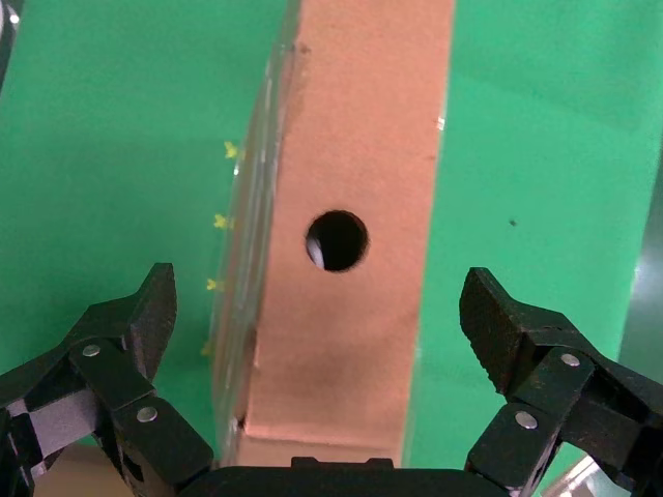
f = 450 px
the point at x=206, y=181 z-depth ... 14.6 inches
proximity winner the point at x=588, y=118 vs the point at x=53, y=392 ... the point at x=53, y=392
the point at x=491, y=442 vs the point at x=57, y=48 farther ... the point at x=57, y=48
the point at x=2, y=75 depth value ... 13.3 inches
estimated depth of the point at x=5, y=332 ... 13.0 inches
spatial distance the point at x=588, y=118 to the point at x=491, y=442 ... 18.2 inches
